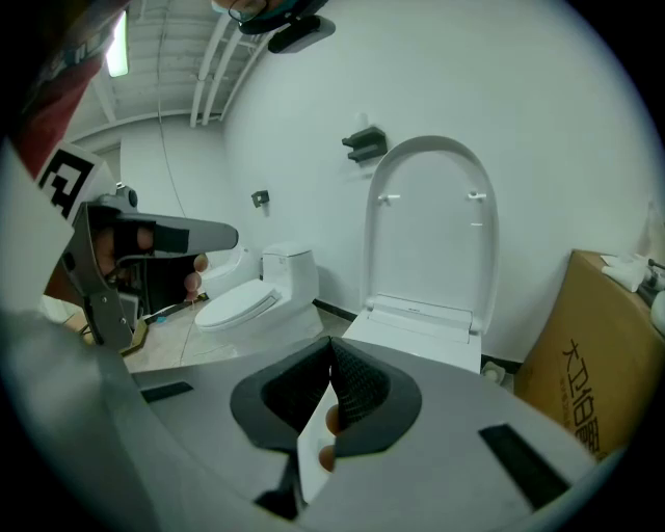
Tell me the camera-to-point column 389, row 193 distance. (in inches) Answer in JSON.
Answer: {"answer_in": 16.8}
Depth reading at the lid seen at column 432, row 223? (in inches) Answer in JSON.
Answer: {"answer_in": 14.6}
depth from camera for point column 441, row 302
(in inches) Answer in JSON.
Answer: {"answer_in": 14.9}
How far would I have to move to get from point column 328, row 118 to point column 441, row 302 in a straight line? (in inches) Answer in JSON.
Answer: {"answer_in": 37.3}
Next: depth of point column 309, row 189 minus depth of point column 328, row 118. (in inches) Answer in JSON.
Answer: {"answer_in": 10.7}
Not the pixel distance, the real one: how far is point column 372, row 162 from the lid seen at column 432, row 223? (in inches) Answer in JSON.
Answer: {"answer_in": 16.4}
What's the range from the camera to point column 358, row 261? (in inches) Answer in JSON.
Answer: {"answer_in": 33.4}
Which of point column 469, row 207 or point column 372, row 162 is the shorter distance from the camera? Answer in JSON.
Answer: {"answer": "point column 469, row 207"}
